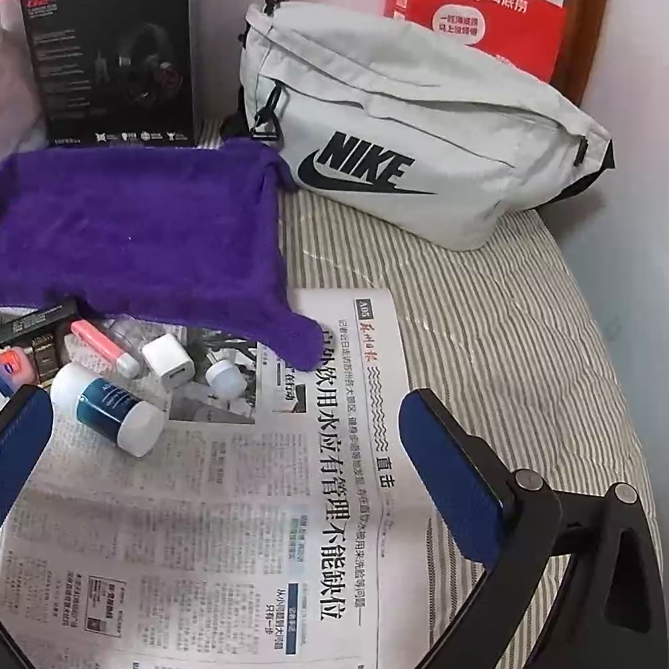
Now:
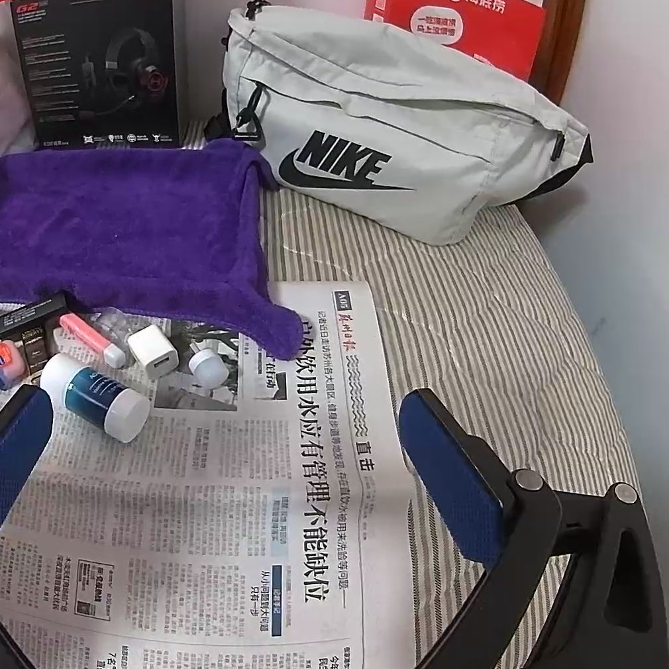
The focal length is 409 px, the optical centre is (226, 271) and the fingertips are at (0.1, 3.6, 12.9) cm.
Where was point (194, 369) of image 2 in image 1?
[211, 381]
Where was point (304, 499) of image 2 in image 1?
[323, 517]
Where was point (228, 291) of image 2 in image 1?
[245, 298]
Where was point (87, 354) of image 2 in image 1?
[99, 362]
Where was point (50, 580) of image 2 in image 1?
[59, 596]
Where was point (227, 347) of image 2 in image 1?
[245, 357]
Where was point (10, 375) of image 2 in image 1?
[19, 383]
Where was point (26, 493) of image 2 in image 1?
[33, 503]
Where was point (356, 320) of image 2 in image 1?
[378, 329]
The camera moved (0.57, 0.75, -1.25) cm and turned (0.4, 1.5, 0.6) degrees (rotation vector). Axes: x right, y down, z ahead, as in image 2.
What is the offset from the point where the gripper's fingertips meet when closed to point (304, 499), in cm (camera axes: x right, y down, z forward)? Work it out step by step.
In image 1: (323, 517)
Lens distortion: too large to triangulate
Estimated depth ≈ 22.6 cm
Right of the camera ≈ 4.9 cm
Down from the camera ≈ 14.4 cm
Offset = (right, down, depth) - fingertips = (4.9, 14.4, 22.6) - (0.1, 3.6, 12.9) = (4.8, 10.8, 9.7) cm
Between the fingers? no
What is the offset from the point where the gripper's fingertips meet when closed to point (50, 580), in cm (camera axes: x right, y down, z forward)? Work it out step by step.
In image 1: (59, 596)
Lens distortion: too large to triangulate
Estimated depth ≈ 18.4 cm
Right of the camera ≈ -11.1 cm
Down from the camera ≈ 19.5 cm
Offset = (right, down, depth) - fingertips = (-11.1, 19.5, 18.4) - (0.1, 3.6, 12.9) = (-11.2, 15.9, 5.5) cm
Between the fingers? no
